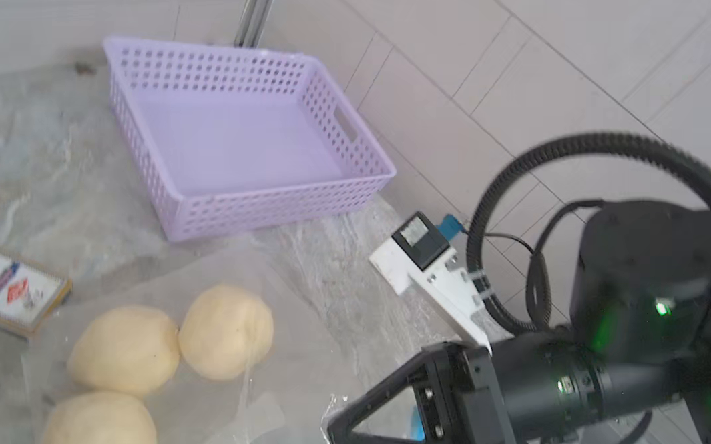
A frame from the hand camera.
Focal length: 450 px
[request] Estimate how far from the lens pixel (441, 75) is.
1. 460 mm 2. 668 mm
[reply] 2
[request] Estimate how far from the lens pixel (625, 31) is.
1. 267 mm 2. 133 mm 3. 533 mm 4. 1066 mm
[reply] 3
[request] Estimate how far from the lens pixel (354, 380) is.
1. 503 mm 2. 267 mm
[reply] 1
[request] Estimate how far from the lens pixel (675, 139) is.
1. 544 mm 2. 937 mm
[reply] 1
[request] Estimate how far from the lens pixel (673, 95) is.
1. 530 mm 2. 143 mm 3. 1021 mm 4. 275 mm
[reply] 1
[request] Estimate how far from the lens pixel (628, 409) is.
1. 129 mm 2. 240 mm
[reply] 2
